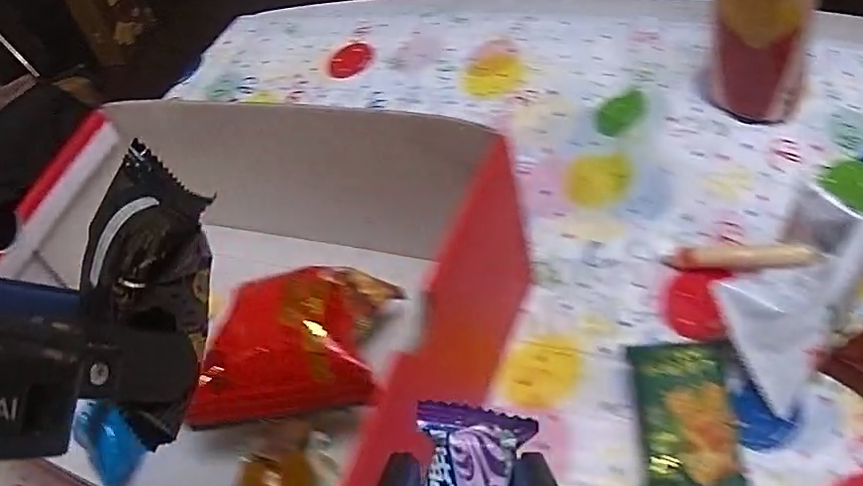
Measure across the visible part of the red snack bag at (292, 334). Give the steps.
True span: about 6.9 cm
Endpoints: (284, 274), (303, 414)
Span in pixels = sqrt((303 - 284)^2 + (414 - 274)^2) = 141 px
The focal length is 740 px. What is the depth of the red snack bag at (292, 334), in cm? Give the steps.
Depth = focal length * true span / span in pixels = 740 * 6.9 / 141 = 36.2 cm
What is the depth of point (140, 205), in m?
0.179
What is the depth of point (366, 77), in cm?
56.1
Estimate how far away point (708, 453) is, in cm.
32.3
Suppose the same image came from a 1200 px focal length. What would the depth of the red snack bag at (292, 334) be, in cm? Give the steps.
Depth = focal length * true span / span in pixels = 1200 * 6.9 / 141 = 58.7 cm
